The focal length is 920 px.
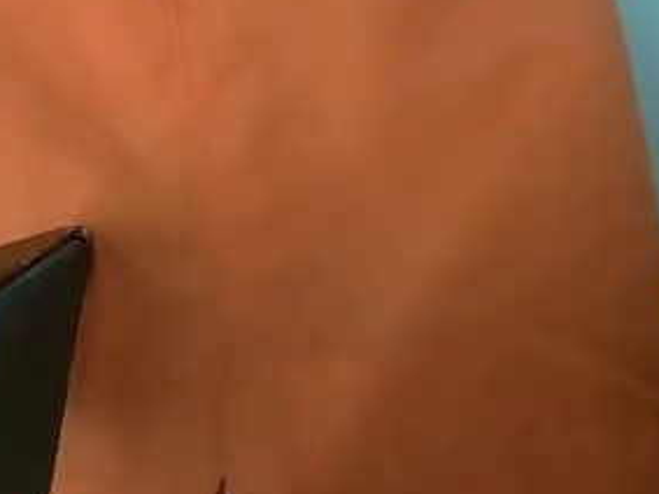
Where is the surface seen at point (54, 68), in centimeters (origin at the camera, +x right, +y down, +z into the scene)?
(-3.2, -2.1, 10.7)

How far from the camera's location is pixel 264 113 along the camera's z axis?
9.7 centimetres

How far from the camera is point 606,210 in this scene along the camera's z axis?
0.306 feet

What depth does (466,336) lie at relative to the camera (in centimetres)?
9.4

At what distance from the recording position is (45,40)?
4.22 inches

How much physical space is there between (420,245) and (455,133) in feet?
0.04

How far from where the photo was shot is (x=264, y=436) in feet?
0.32

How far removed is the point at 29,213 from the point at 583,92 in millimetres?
64

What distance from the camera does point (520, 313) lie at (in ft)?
0.31

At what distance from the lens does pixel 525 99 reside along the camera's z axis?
3.72 inches

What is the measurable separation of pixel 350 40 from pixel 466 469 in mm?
46

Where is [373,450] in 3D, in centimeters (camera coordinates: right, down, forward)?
(0.4, 2.1, 9.5)

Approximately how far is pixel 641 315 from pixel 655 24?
3.0 centimetres

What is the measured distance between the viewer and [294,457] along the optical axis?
0.10 meters

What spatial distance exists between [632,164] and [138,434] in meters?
0.06

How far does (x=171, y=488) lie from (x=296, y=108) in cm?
4.4

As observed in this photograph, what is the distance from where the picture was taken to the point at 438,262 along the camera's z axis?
9.4 centimetres

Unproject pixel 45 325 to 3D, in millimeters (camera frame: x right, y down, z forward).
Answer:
(-26, 7, 85)
